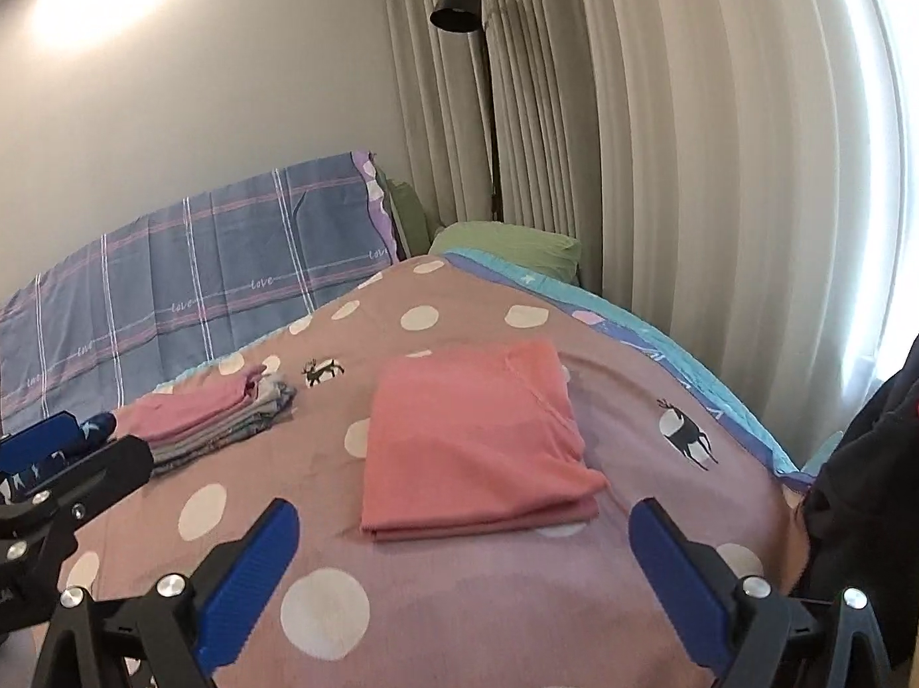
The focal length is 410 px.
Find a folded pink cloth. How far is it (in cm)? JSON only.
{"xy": [476, 442], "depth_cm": 33.8}
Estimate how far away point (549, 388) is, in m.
0.397
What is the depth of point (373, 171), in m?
1.222
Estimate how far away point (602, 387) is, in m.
0.454
